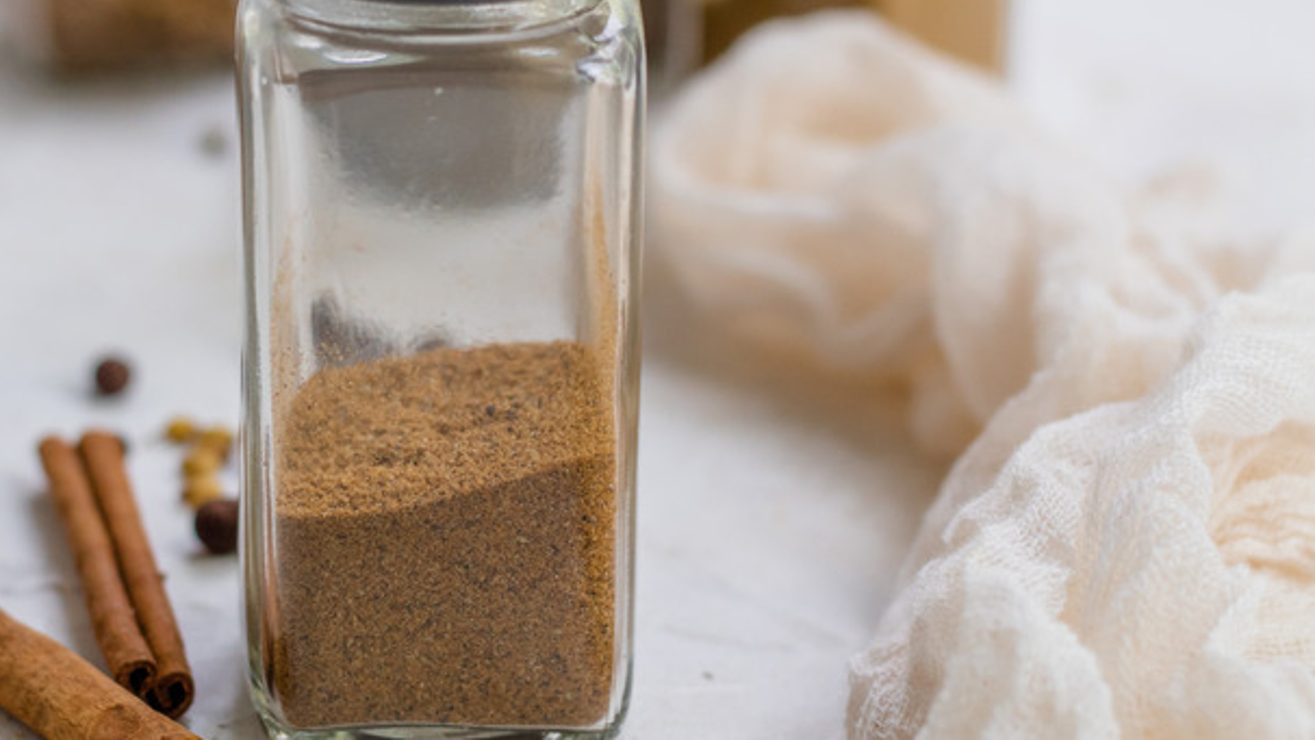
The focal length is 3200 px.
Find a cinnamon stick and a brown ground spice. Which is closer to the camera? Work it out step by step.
Cinnamon stick: pixel (139, 571), depth ≈ 41.9 cm
Brown ground spice: pixel (450, 539), depth ≈ 37.2 cm
Depths: 37.2 < 41.9
Answer: brown ground spice
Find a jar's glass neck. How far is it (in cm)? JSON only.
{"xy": [435, 9], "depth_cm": 35.8}
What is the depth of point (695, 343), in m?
0.496
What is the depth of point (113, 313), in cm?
50.4
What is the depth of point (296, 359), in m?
0.376
